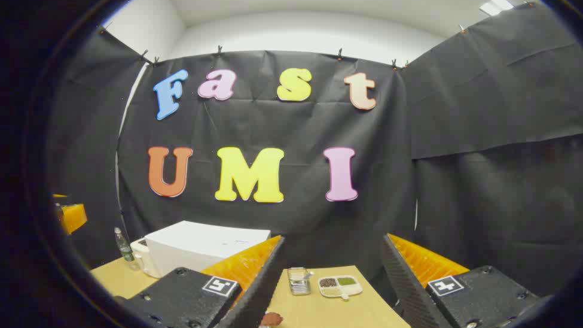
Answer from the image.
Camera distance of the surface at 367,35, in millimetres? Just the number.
1203
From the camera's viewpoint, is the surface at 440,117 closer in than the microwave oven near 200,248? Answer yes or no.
No.
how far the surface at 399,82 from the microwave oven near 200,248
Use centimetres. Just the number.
141
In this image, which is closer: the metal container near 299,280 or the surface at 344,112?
metal container near 299,280
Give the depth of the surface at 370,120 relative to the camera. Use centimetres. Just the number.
95
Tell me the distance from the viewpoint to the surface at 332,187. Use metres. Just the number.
0.91
